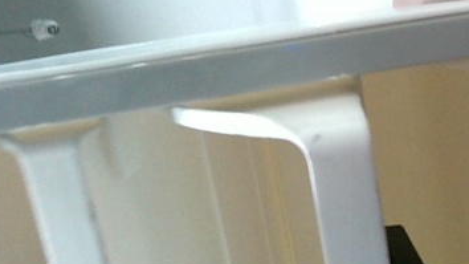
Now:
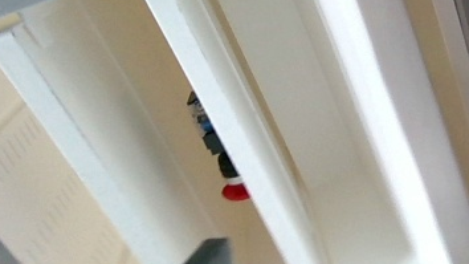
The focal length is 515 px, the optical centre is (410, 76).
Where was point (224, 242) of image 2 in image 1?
on the gripper
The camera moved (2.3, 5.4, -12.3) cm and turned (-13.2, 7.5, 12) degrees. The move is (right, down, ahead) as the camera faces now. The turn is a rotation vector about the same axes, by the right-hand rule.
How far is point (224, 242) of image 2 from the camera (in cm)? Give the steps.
In image 1: it moves with the camera, so can't triangulate
Estimated depth ≈ 14.8 cm
